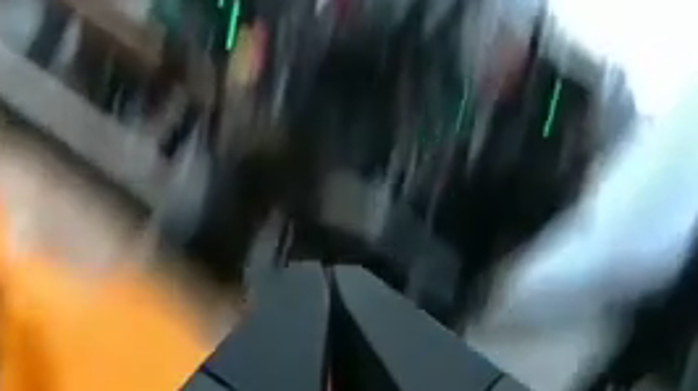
Of the point at [61, 279] and the point at [226, 268], the camera is closer to the point at [61, 279].
Between the point at [132, 45] and the point at [137, 352], the nearer to the camera turns out to be the point at [137, 352].
The scene depth at the point at [53, 187] is 0.72 meters.
distance from the point at [596, 358] to the point at [132, 45] is roughly 2.46 meters
The estimated depth of the point at [596, 358] from the camera is 0.81 meters.
The distance of the point at [137, 352] from the point at [226, 268] is about 0.29 meters.
Taking depth into account, the point at [247, 216] and the point at [61, 279] are 0.26 meters apart.
Measured from the camera, the point at [247, 216] is 0.77 meters away.
